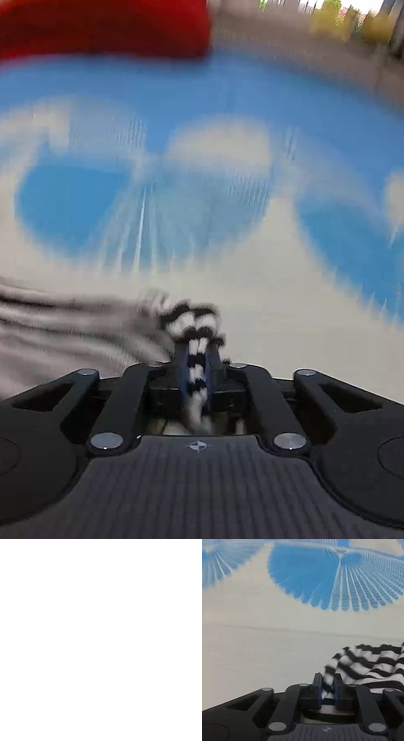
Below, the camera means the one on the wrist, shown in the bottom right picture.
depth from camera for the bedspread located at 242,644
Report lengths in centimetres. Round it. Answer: roughly 19 cm
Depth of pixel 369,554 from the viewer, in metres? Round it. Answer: roughly 0.27 m
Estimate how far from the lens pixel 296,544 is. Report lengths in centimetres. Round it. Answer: roughly 28 cm
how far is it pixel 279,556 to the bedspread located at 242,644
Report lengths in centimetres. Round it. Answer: roughly 17 cm
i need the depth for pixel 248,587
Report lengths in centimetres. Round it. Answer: roughly 24 cm
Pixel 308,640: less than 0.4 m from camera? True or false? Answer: true
